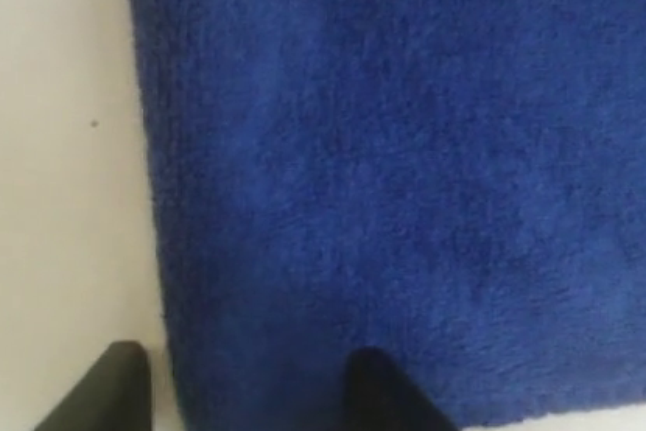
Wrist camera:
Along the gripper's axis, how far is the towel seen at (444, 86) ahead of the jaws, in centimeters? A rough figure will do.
2 centimeters
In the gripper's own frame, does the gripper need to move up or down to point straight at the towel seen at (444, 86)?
up
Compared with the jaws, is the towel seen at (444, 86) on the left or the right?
right
